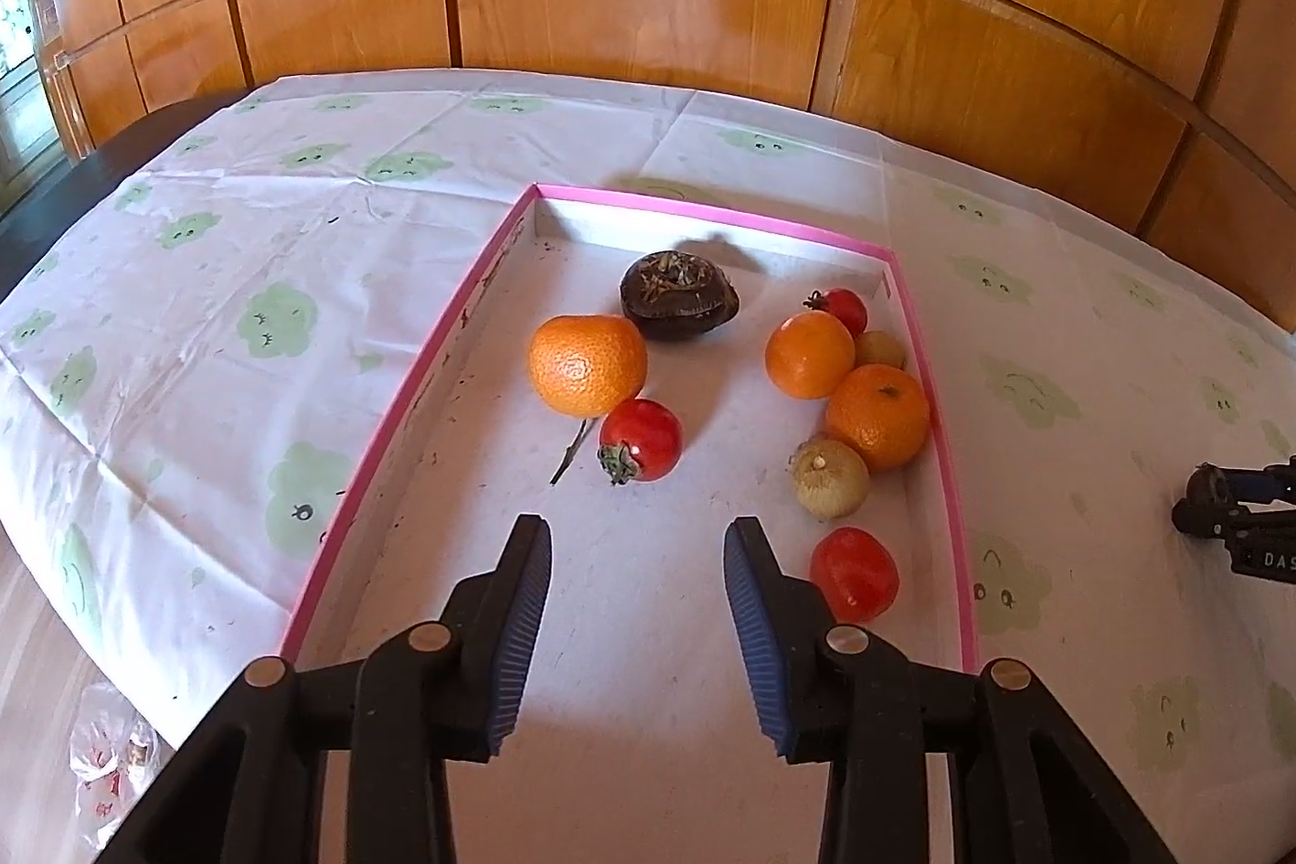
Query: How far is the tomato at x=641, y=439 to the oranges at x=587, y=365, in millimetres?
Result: 30 millimetres
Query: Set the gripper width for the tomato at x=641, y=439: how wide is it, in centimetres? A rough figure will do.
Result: 3 centimetres
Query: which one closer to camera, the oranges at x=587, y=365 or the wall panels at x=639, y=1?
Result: the oranges
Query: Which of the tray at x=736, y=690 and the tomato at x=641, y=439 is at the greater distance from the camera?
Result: the tomato
